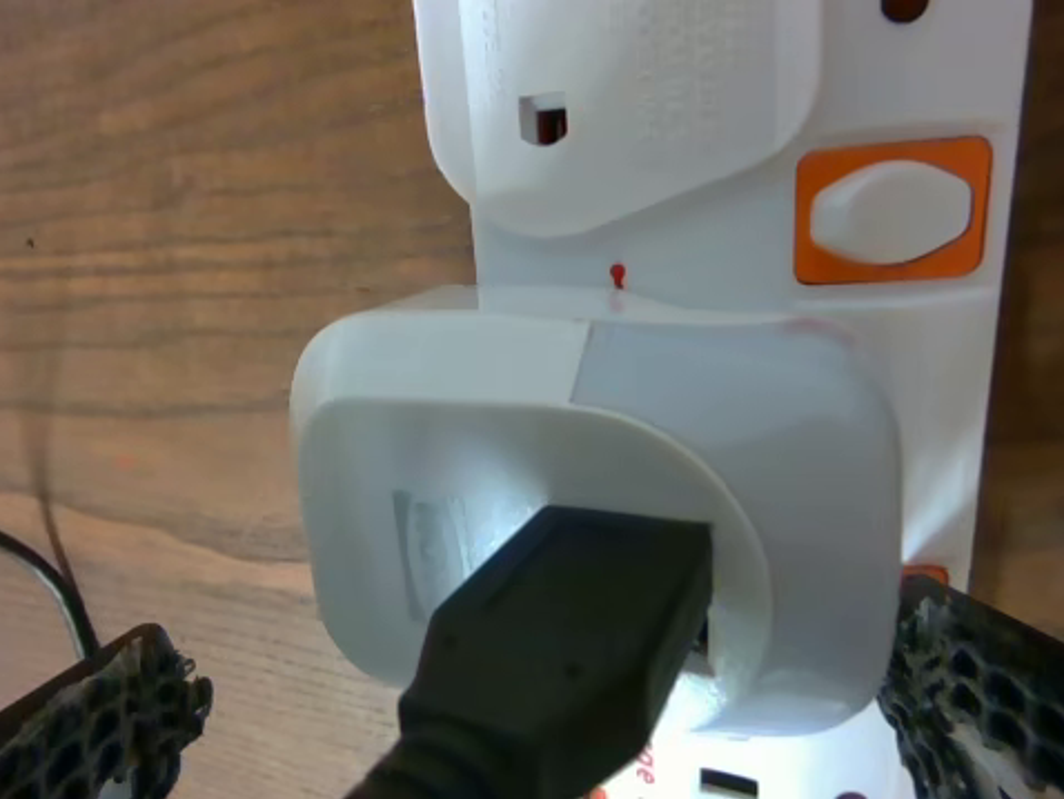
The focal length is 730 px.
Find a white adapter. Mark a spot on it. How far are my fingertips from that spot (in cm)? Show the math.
Where the fingertips would meet: pixel (503, 662), depth ≈ 9.5 cm
White adapter: pixel (726, 163), depth ≈ 8.3 cm
Ahead = object depth − fingertip depth = 8.3 − 9.5 = -1.2 cm
Right of the fingertips ≈ 2.6 cm
Down from the fingertips ≈ -6.2 cm
Straight-line distance = √(ahead² + right² + down²) = √((-1.2)² + 2.6² + (-6.2)²) = 6.8 cm
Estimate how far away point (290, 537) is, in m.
0.168
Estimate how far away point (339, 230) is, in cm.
13.8
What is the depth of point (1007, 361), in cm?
10.1
